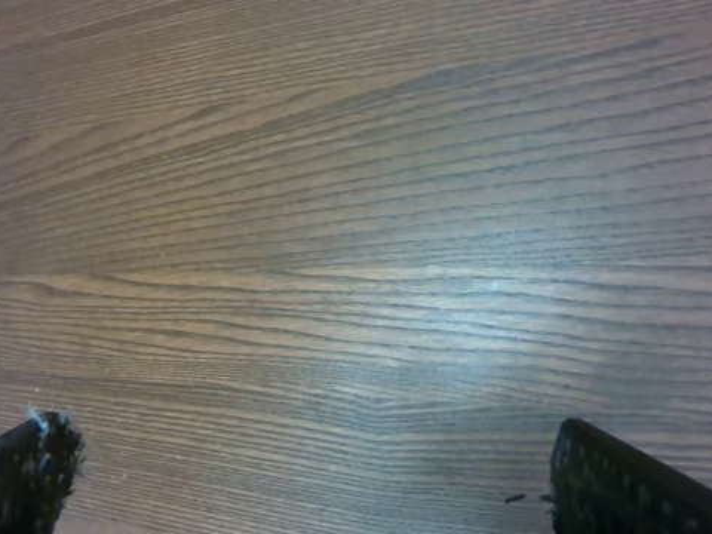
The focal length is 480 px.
Question: From the camera, how far is the spot at pixel (181, 453)?
Answer: I'd estimate 0.293 meters.

Question: The spot at pixel (94, 177) vs the spot at pixel (392, 79): is the first one nearer the camera?
Answer: No.

Question: Can you measure the spot at pixel (392, 79) to the spot at pixel (365, 203)?
Answer: It comes to 0.081 meters.

Question: Of the spot at pixel (365, 203) and the spot at pixel (706, 438), which has the smaller depth?
Answer: The spot at pixel (706, 438).

Question: How far off is the spot at pixel (294, 322) from whoever took this picture?
Answer: I'd say 0.288 meters.

Question: At what distance from the camera does the spot at pixel (631, 52) appear?
Answer: Looks like 0.264 meters.

